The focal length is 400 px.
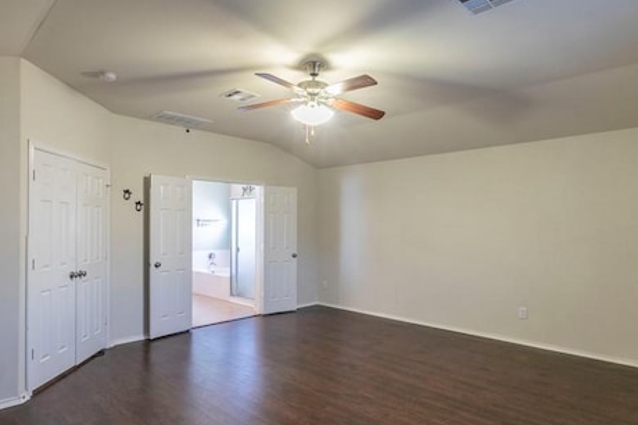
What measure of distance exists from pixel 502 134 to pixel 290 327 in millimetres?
3787

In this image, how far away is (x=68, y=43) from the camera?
3.00 m

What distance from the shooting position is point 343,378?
3.84 metres

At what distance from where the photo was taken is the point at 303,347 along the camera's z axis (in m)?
4.78

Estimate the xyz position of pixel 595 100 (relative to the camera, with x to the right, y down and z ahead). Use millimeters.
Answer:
(2653, -1064, 3997)

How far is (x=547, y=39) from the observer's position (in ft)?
9.75

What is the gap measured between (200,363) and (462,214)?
3892 mm

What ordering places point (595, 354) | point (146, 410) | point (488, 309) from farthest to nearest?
point (488, 309) > point (595, 354) > point (146, 410)

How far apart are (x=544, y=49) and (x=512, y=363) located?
3.12m

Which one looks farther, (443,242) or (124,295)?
(443,242)

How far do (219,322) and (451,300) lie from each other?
340 centimetres

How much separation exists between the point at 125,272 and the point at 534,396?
4.61 meters

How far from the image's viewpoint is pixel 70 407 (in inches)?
123

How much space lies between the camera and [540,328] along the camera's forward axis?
4.91m

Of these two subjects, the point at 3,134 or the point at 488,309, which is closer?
the point at 3,134

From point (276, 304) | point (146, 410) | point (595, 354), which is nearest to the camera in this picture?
point (146, 410)

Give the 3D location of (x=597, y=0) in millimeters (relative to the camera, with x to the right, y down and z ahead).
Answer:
(1641, -1246, 2483)

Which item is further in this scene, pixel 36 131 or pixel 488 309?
pixel 488 309

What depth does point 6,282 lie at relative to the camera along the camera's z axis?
10.3ft

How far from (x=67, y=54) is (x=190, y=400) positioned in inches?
118

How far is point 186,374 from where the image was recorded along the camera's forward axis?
3.89 m

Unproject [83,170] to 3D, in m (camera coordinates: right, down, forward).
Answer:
(-2.48, -0.44, 4.17)

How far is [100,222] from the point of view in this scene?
4528 mm
